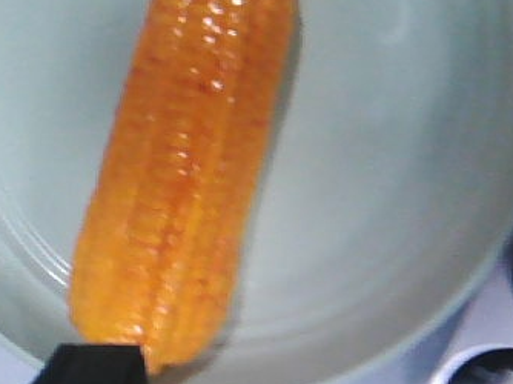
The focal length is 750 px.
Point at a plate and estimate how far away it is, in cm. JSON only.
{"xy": [410, 145], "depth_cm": 21.8}
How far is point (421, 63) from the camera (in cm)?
21.6
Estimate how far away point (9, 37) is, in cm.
23.5
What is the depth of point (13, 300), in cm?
22.7
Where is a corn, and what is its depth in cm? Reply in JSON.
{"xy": [155, 268], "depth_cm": 19.1}
